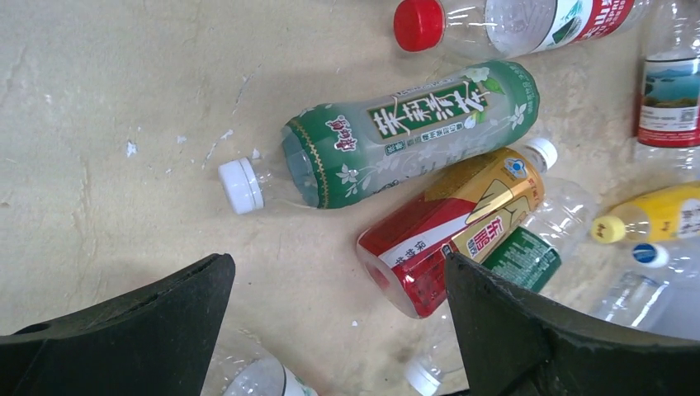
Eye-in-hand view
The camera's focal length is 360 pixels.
Sliding a ruler held flat across the picture from its bottom edge upward, which of the red-and-white label at (669,115) or the red cap at (418,21) does the ruler reach first?
a: the red-and-white label b: the red cap
Answer:
a
Suppose someone pokes the green label at (523,260) so it slides right in the picture; does it go toward the centre or away from the centre of the frame?
a: toward the centre b: away from the centre
Answer:
b
Relative to the red-and-white label at (669,115), is a rightward gripper move in the camera view a move toward or away from it?
a: toward b: away from
Answer:
a
If the red-and-white label at (669,115) drifted to the right in the image and the red cap at (418,21) didn't move, would the two get closer horizontally?
a: no b: yes
Answer:
a
To line the yellow cap at (608,231) up horizontally with the red cap at (418,21) in the image, which way should it slide, right or left?
a: left b: right
Answer:
a
Is the claim 'the yellow cap at (608,231) is not on the left side of the photo' correct?
a: no b: yes
Answer:
b
